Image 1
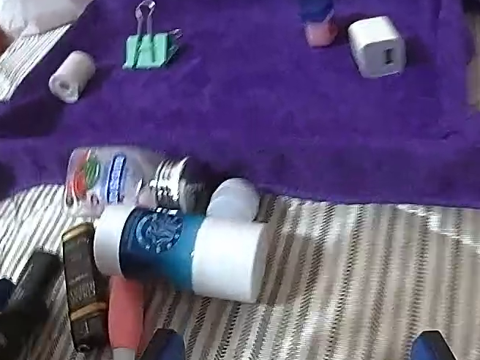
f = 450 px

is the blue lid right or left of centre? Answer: right
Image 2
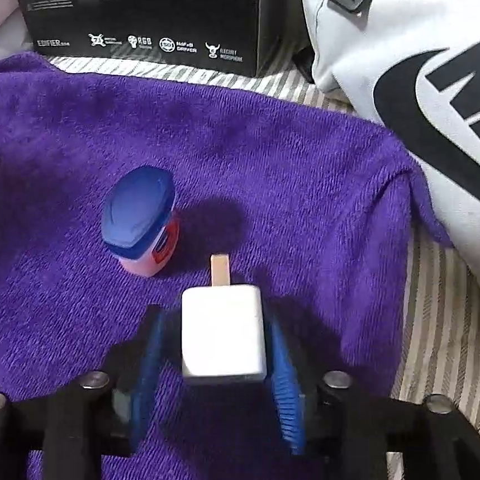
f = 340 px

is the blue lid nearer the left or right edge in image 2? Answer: left
